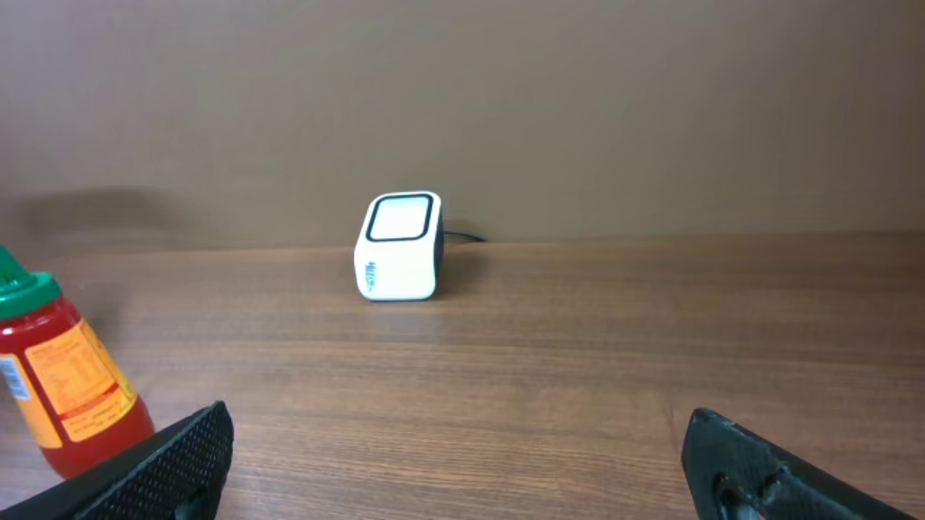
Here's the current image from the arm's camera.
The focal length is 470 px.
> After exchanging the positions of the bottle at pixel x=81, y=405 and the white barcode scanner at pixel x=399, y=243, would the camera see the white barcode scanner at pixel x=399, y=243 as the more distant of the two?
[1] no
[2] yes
1
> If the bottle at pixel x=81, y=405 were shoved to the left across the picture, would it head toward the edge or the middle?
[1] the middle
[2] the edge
2
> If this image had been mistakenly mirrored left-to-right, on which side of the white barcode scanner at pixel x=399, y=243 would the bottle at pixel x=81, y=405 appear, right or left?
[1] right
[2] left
1
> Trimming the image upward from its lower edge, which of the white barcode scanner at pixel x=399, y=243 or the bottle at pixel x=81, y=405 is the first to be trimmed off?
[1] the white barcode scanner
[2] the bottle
2
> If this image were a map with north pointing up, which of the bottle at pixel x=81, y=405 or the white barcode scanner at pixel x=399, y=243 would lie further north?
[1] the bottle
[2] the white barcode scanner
2
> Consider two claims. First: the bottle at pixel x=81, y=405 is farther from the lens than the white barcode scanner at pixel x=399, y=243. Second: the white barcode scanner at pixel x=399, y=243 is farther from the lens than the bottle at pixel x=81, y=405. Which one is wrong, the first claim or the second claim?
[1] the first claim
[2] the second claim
1
